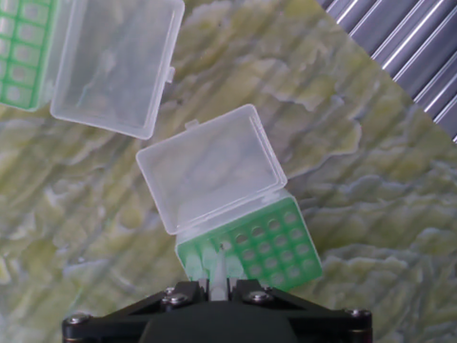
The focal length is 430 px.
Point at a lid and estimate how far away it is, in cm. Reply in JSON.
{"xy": [115, 70], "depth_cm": 48.9}
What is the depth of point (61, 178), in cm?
51.2
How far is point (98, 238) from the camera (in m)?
0.54
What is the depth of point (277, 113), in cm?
52.4
